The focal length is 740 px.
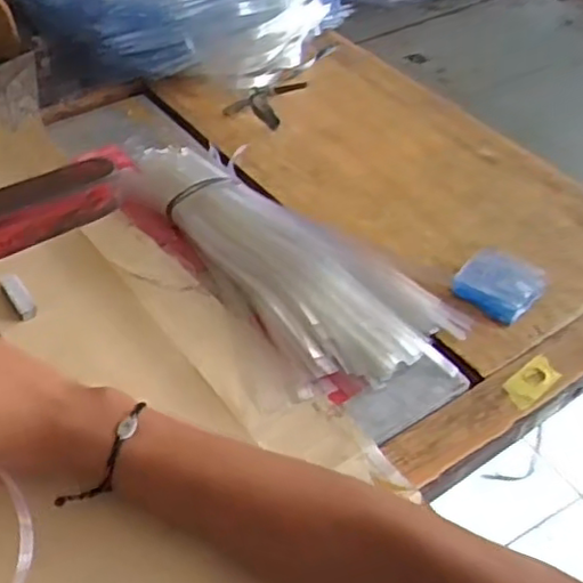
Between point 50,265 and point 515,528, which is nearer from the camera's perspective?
point 50,265

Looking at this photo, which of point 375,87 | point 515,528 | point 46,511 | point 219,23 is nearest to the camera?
point 46,511

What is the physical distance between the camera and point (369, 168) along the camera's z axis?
2.026 ft

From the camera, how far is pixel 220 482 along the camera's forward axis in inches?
14.16

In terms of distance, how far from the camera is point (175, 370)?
0.45 metres

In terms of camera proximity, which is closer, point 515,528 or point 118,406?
point 118,406

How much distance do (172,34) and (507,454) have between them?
1126 mm

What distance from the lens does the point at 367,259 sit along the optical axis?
0.53 meters

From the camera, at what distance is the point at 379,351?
0.46 m

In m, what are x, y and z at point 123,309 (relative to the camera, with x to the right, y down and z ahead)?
(-0.109, 0.012, 0.478)

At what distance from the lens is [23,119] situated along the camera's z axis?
1.886 ft

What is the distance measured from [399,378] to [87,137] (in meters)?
0.33

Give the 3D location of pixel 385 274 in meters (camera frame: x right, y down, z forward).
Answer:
(0.064, -0.012, 0.521)

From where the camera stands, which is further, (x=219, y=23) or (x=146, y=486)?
(x=219, y=23)

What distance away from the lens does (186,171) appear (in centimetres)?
55.9

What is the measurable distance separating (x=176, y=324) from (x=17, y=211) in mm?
121

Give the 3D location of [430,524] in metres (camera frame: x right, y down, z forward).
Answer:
(0.065, 0.109, 0.352)

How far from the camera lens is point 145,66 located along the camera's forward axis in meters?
0.66

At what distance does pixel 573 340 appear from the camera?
0.50 meters

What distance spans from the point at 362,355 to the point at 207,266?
0.418 feet

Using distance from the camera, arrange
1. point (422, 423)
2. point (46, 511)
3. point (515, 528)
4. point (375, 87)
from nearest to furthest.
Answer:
point (46, 511), point (422, 423), point (375, 87), point (515, 528)

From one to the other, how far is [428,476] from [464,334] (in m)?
0.11

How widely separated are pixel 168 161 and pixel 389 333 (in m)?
0.22
